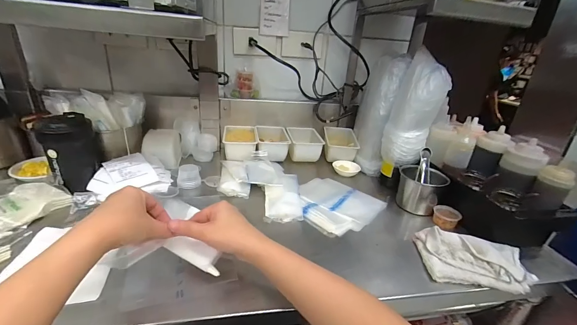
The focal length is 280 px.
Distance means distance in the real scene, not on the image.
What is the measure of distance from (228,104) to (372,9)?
1.454ft

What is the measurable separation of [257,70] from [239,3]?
0.170 m

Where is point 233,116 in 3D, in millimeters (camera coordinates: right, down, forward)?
(-162, -135, 806)

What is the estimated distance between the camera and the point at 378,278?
63.4 centimetres

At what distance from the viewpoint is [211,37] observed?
67.8cm

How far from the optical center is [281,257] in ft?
1.111

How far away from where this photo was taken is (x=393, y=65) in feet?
2.153

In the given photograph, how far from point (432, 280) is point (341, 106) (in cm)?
55.2

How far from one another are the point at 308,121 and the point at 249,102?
25.6 centimetres

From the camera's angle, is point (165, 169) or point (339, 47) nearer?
point (165, 169)

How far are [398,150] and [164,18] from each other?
0.524 m

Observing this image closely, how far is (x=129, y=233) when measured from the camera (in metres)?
0.314

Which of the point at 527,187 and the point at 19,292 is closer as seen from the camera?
the point at 19,292

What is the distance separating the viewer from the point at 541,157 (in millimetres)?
502

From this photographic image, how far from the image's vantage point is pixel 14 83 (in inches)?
25.69

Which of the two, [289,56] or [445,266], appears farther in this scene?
[289,56]

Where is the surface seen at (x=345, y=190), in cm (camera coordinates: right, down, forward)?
(13.2, 6.5, 63.7)

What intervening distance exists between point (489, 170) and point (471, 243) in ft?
0.586

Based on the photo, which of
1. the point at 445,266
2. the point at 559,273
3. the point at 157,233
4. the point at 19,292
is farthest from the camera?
the point at 559,273

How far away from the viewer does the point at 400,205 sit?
620mm

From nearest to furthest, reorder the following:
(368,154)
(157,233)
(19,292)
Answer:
(19,292) → (157,233) → (368,154)

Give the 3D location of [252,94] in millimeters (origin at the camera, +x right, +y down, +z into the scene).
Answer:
(-104, -195, 792)

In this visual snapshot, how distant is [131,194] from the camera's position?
344 millimetres
